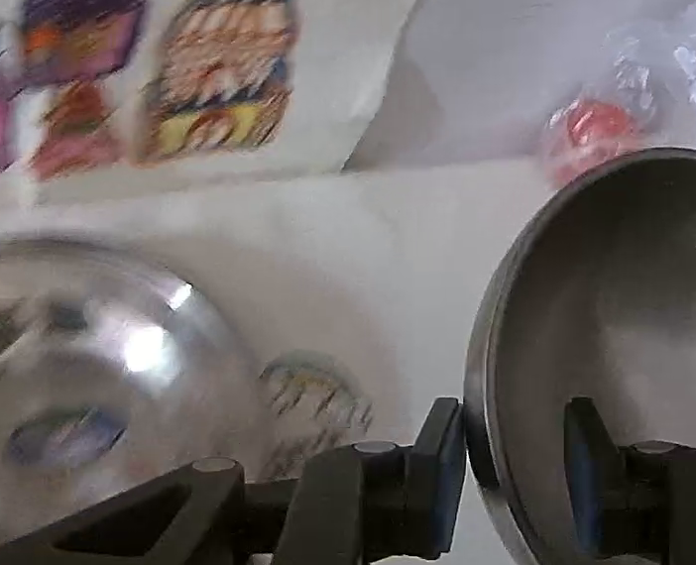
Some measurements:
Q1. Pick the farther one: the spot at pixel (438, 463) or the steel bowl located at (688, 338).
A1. the steel bowl located at (688, 338)

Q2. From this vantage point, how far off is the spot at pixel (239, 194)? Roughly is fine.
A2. 41 centimeters

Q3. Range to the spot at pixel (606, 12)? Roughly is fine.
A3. 44 centimeters

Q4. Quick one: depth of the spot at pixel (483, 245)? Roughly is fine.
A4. 44 centimeters

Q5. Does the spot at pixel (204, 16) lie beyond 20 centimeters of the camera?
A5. yes

